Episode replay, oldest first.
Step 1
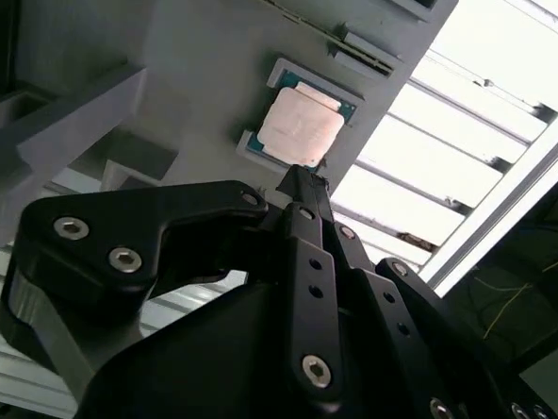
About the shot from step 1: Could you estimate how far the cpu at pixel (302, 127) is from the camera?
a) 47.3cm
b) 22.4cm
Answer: b
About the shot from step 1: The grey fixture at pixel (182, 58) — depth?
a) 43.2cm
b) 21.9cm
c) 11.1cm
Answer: b
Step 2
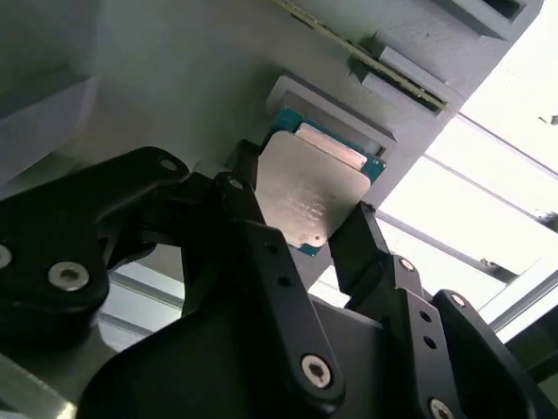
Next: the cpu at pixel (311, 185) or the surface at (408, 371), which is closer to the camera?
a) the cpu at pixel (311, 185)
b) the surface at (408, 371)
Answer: b
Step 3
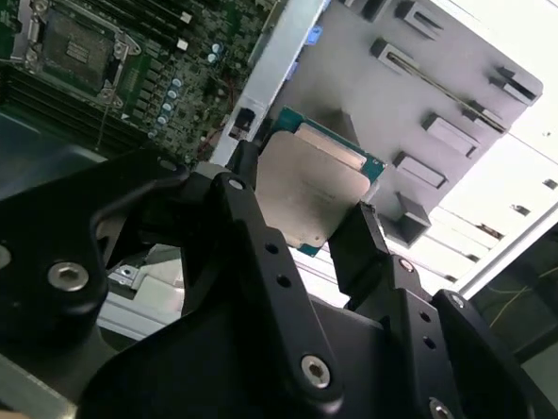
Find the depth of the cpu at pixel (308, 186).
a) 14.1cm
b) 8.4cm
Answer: a
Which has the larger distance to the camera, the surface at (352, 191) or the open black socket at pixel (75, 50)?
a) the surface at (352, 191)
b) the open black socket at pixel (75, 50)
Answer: b
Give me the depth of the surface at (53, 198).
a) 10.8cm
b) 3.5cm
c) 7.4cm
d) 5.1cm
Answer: c
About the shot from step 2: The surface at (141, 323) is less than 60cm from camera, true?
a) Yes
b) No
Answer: a
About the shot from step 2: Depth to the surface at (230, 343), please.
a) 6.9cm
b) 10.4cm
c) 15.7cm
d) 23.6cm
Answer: a
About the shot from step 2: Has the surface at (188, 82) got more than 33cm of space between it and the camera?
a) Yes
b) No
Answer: b
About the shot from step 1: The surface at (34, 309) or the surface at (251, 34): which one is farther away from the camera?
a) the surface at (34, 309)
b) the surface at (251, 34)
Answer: b
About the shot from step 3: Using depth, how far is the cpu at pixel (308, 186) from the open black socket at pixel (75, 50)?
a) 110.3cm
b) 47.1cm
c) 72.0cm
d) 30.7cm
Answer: d
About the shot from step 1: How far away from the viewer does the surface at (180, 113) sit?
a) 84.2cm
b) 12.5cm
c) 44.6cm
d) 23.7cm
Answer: d
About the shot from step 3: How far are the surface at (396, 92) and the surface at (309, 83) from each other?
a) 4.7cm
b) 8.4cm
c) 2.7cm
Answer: b
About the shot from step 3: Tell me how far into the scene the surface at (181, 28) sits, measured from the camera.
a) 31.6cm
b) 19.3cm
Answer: a
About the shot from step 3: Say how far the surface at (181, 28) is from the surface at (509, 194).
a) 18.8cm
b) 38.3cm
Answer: b
